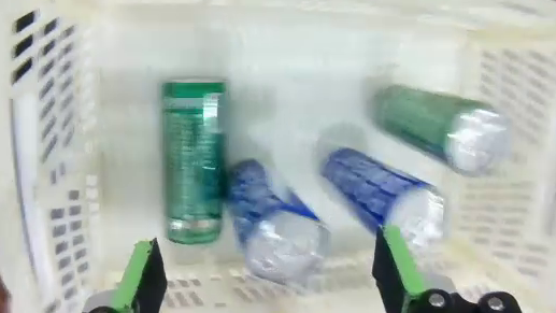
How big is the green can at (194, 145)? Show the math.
True size: about 12.9 cm
Edge pixels: (194, 80), (194, 243)
Apparent size = 243 - 80 = 163 px
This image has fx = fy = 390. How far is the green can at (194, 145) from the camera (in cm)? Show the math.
Depth = focal length * true size / apparent size = 390 * 12.9 / 163 = 30.9 cm
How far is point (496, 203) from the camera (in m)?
0.31
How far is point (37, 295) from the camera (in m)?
0.17
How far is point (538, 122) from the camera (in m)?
0.26
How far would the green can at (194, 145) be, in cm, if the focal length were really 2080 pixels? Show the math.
Depth = focal length * true size / apparent size = 2080 * 12.9 / 163 = 164.6 cm
